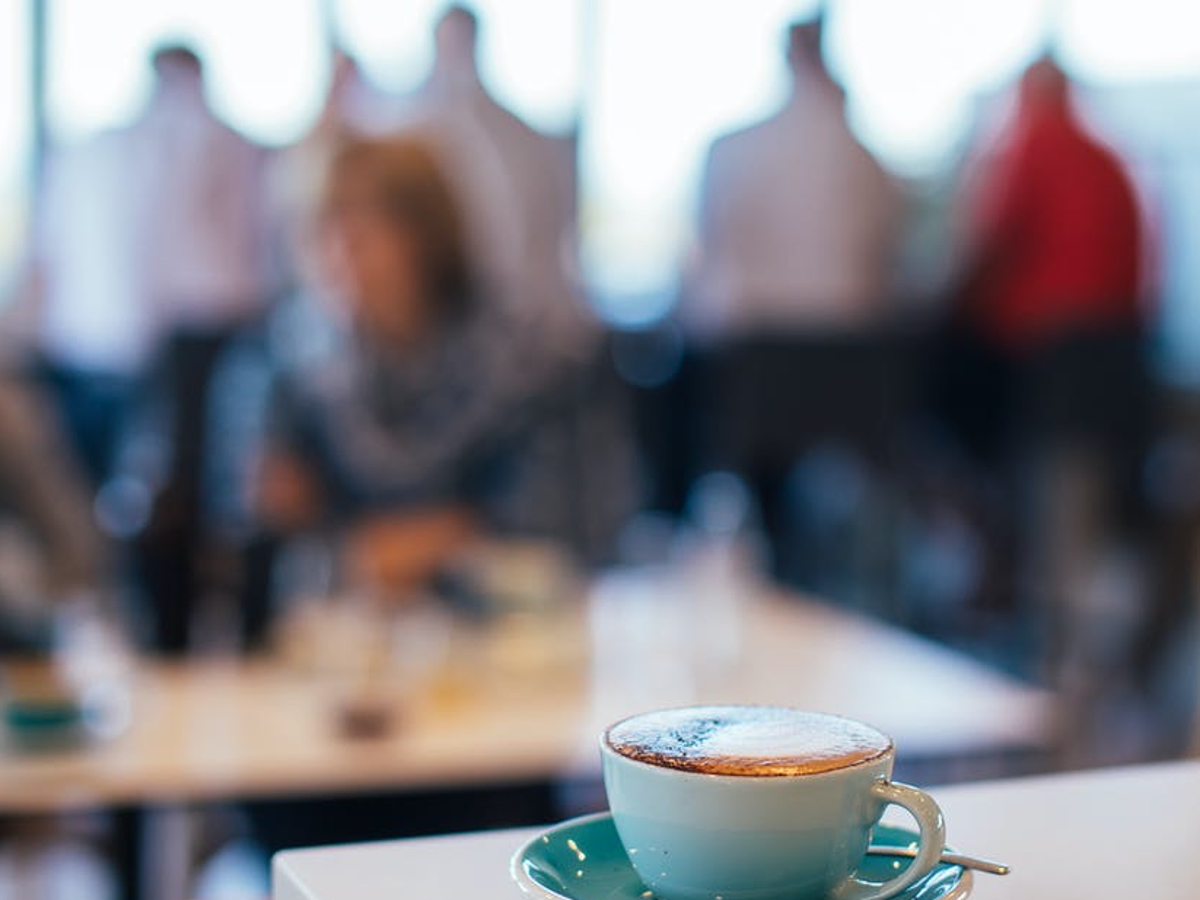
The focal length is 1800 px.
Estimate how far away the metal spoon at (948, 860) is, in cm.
67.9
